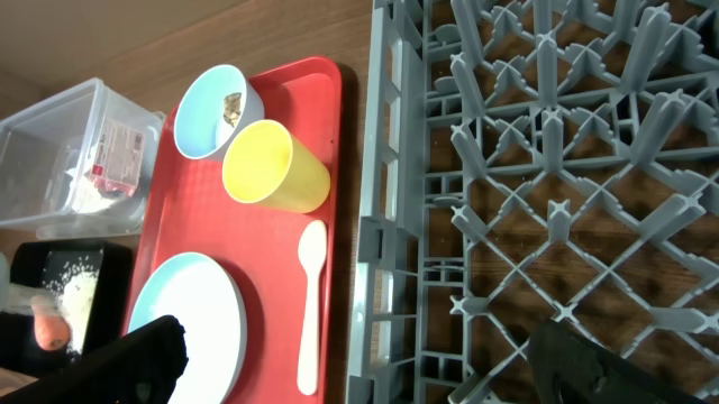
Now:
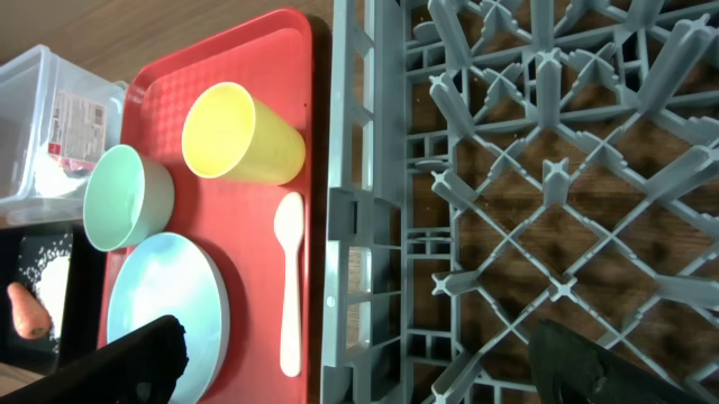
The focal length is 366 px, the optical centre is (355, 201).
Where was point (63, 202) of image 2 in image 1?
[95, 219]
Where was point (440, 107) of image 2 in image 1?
[459, 150]
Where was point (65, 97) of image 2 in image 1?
[111, 124]
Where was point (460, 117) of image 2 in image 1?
[474, 160]
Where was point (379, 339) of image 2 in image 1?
[396, 357]
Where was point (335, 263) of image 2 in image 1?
[363, 282]
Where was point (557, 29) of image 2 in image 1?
[560, 89]
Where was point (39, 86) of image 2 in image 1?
[91, 114]
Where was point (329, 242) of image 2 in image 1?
[358, 264]
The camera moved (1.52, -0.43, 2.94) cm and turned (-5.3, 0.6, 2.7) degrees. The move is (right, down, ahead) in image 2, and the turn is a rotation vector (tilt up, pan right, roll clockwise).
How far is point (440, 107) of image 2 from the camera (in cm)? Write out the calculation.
Same point in image 1: (459, 150)
Lens distortion: small
Without the rotation = (459, 150) rotated by (5.3, -0.6, -2.7) degrees = (453, 110)
Parallax in x = 453 - 440 = 13 px
Pixels from centre = 453 - 355 = 98 px
Depth = (focal length * move right - pixels from centre * move ahead) / parallax = (366 * 1.52 - 98 * 2.94) / 13 = (556.32 - 288.12) / 13 = 268.2 / 13 = 20.6 cm
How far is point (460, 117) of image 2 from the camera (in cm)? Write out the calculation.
Same point in image 1: (474, 160)
Lens distortion: small
Without the rotation = (474, 160) rotated by (5.3, -0.6, -2.7) degrees = (469, 120)
Parallax in x = 469 - 460 = 9 px, too small to triangulate
Depth: about 22.8 cm
